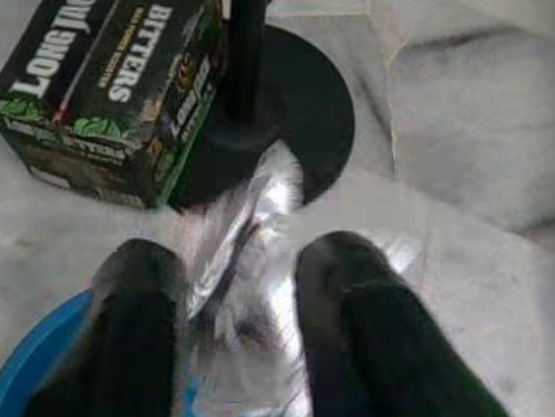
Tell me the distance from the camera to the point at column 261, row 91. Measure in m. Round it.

Roughly 0.79 m.

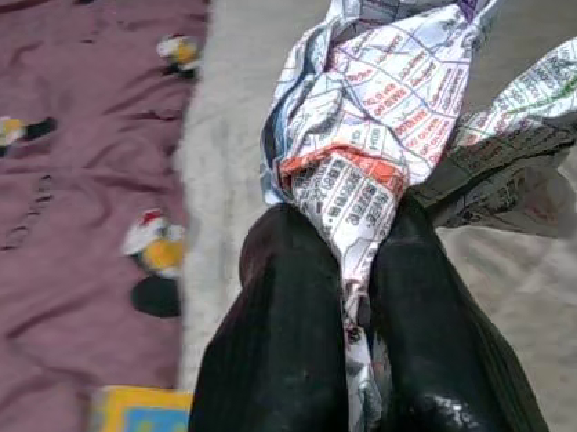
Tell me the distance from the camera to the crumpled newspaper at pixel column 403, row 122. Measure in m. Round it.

Roughly 0.10 m.

